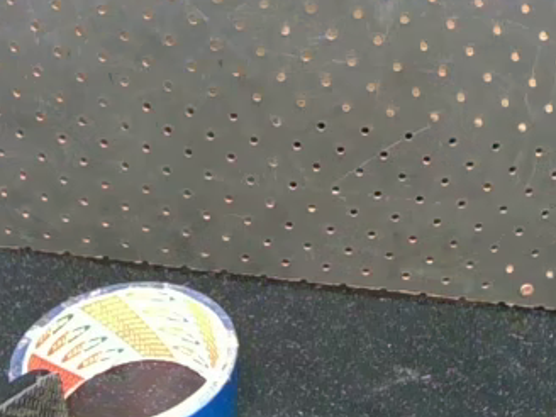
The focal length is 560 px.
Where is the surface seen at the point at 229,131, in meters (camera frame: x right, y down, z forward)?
(-0.028, -0.046, 0.332)

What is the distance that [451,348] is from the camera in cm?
31.7

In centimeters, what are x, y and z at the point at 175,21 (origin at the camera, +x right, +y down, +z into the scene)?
(-5.7, -10.4, 31.3)

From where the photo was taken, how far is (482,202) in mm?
330

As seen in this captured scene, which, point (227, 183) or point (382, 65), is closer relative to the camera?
point (382, 65)

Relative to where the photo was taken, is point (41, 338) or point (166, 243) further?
point (166, 243)

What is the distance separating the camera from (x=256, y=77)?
31.9 cm

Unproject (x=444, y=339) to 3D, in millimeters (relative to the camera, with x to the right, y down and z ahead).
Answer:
(99, 78, 324)

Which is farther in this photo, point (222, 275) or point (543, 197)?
point (222, 275)

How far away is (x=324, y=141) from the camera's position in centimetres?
32.8

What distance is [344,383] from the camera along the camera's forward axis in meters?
0.292

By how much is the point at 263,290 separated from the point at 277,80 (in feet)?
0.430

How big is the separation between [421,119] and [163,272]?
0.620 ft

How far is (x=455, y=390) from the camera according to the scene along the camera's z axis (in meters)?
0.290

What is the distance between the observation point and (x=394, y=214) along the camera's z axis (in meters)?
0.339

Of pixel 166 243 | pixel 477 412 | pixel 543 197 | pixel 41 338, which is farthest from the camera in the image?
pixel 166 243

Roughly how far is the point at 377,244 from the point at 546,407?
0.429ft

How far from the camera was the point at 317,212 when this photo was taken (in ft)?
1.129

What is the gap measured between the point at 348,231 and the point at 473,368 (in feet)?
0.356

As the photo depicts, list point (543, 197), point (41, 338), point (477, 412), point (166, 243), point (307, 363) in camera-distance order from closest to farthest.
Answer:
point (41, 338)
point (477, 412)
point (307, 363)
point (543, 197)
point (166, 243)

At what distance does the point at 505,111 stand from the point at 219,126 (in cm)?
16.7

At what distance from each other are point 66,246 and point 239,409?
17.1 cm

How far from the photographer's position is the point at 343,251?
35.1cm
